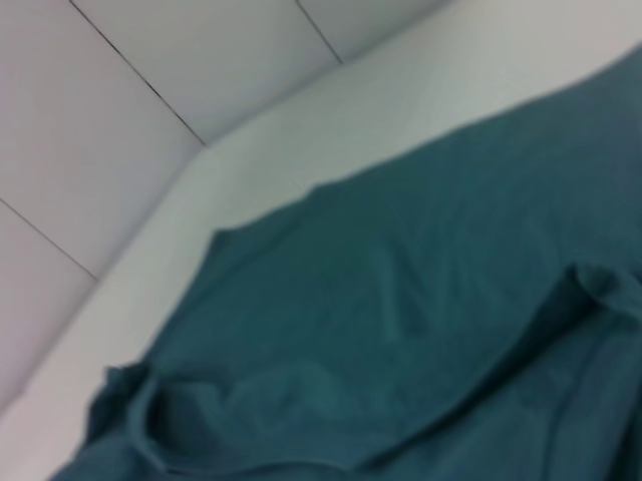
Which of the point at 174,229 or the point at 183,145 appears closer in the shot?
the point at 174,229

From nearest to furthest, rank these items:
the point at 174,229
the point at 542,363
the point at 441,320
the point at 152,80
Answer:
1. the point at 542,363
2. the point at 441,320
3. the point at 174,229
4. the point at 152,80

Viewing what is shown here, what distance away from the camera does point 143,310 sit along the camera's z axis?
79.5 centimetres

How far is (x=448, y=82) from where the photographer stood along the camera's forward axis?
0.678m

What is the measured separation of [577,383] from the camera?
11.48 inches

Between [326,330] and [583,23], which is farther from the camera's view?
[583,23]

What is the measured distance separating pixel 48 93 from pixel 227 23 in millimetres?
331

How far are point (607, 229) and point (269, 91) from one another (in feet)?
2.804

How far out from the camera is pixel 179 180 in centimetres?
121.7

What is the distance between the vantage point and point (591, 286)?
1.092 ft

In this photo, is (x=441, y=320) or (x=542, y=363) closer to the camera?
(x=542, y=363)

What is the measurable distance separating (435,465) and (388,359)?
3.85 inches

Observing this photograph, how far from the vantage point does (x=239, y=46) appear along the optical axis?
42.29 inches

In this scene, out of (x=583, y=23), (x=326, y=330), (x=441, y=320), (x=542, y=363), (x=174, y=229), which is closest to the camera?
(x=542, y=363)

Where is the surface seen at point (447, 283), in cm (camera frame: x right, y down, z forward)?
(8.4, 2.7, 41.9)

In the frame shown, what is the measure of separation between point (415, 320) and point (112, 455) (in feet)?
1.032

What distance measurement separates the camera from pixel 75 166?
3.527 feet

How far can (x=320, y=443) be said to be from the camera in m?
0.385

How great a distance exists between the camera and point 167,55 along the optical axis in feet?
3.745

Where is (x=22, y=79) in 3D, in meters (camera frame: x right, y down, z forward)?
(-0.509, -0.276, 1.029)

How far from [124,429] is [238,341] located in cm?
13.9

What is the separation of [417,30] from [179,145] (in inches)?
22.62

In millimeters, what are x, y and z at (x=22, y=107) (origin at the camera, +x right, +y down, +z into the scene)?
(-504, -227, 1020)
